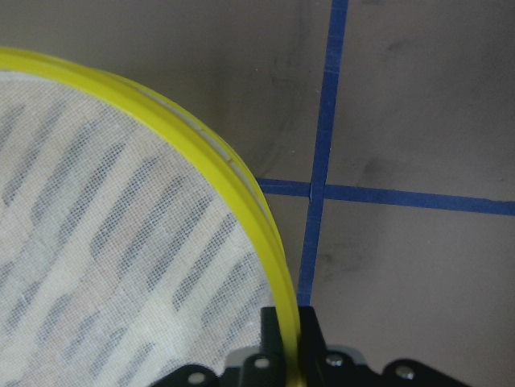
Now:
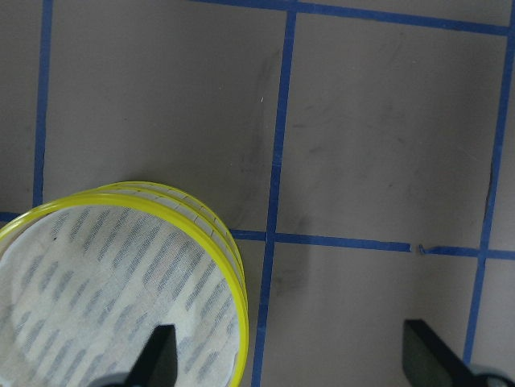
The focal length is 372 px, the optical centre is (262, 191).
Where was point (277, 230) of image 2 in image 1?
[328, 181]
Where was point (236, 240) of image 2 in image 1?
[265, 195]
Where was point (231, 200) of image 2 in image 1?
[256, 130]
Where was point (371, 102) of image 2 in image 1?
out of view
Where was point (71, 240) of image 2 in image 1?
out of view
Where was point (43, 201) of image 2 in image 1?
out of view
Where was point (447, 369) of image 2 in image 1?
on the gripper
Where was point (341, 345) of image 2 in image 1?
[419, 355]
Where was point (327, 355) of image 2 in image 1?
hidden
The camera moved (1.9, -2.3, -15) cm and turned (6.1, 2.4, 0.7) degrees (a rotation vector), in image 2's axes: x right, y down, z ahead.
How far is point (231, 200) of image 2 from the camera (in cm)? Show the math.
Same point in image 1: (256, 130)
Lens distortion: small
With the camera's turn undone = (256, 130) rotated by (-6.1, -2.4, -0.7) degrees = (240, 170)
Parallax in y = 170 - 200 = -30 px
Pixels from centre = 170 - 191 = -21 px
Depth = (focal length × move down - pixels from centre × move ahead) / parallax = (372 × (-2.3) - (-21) × (-15)) / (-30) = (-855.6 - 315) / (-30) = -1170.6 / (-30) = 39.0 cm
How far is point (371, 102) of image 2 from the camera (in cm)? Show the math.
Same point in image 1: out of view, so can't triangulate
Depth by eye ≈ 39.4 cm
